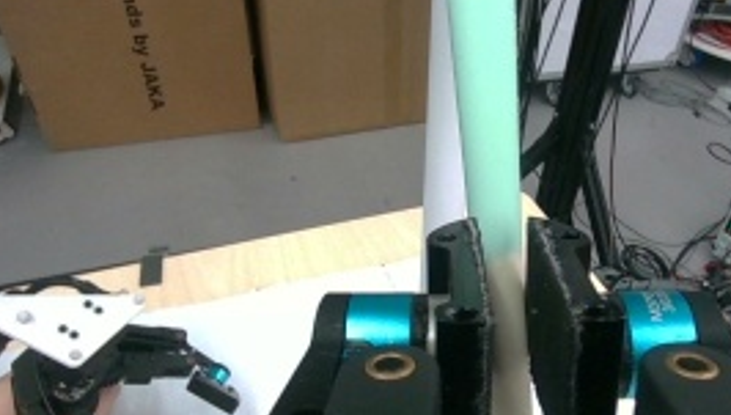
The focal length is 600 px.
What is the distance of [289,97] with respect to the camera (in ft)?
6.079

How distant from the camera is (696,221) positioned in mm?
1683

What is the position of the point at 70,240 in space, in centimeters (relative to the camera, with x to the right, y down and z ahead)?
(-73.1, 8.7, 159.3)

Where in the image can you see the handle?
[485, 86]

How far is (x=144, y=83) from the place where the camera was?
1828 millimetres

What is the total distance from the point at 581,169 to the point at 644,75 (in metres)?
1.308

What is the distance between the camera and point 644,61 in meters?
2.401

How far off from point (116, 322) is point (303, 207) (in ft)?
4.287

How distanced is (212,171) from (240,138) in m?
0.182

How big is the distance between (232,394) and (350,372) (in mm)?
405

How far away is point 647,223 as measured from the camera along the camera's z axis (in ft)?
5.508

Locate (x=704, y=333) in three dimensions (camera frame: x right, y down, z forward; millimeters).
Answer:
(46, 17, 75)

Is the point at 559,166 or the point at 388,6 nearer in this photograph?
the point at 559,166

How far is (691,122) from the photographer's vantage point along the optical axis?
84.09 inches

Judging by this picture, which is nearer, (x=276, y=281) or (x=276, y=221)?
(x=276, y=281)

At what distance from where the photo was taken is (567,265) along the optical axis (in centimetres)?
8.7

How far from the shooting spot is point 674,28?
2.336m
